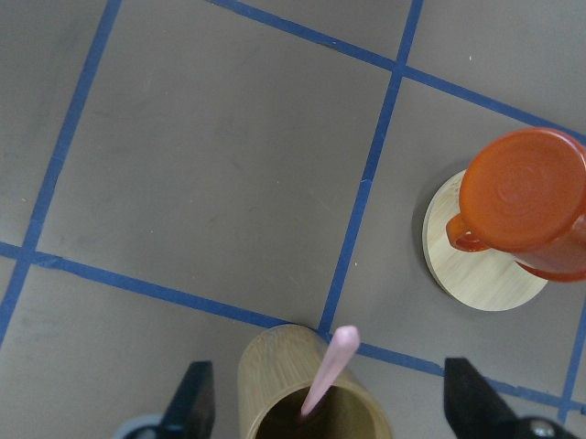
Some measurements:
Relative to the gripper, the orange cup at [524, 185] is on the right.
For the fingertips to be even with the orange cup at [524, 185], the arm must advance 0.062m.
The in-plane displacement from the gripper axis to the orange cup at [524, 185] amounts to 0.103m right and 0.069m up.
